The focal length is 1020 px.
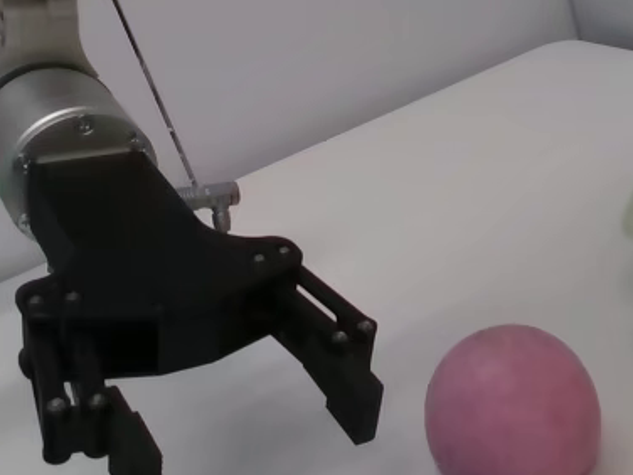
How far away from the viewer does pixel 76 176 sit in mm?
347

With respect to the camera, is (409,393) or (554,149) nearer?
(409,393)

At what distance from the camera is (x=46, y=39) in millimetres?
387

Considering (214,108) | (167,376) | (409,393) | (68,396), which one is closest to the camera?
(68,396)

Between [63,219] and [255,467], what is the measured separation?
0.18m

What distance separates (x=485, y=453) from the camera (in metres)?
0.36

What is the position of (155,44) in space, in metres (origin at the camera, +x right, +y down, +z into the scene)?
(-0.125, -0.151, 0.798)

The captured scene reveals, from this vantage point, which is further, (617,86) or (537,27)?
(537,27)

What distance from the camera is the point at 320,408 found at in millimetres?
483

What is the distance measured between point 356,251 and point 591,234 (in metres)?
0.15

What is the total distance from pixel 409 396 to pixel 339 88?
1.434ft

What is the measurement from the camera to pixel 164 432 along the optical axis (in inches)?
20.18

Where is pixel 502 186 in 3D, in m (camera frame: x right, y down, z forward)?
(0.118, -0.033, 0.645)

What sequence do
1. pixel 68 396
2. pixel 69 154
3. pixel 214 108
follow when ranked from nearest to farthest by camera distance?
pixel 68 396 < pixel 69 154 < pixel 214 108

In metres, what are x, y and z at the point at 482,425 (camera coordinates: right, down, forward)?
(0.058, 0.065, 0.355)

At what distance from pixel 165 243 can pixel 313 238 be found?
0.35 metres

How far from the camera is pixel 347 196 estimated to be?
0.72m

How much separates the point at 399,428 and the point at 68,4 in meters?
0.22

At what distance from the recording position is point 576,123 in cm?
69.6

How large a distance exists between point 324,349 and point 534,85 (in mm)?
526

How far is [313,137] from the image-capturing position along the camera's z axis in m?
0.86

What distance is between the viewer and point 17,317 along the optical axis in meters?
0.72
